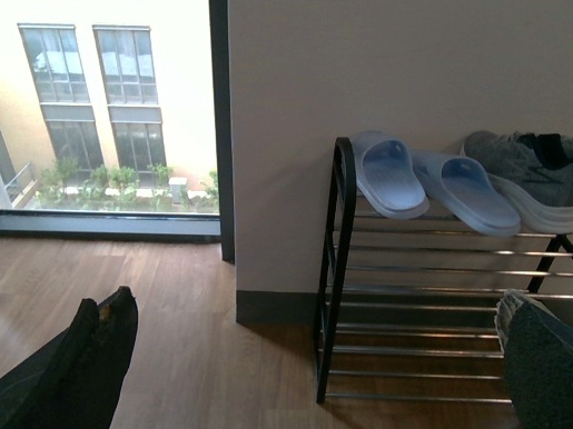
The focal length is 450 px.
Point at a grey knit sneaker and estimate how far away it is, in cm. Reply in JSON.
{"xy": [530, 169], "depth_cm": 58.4}
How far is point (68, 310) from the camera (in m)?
1.103
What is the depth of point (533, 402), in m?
0.085
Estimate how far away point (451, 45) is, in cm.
64.0
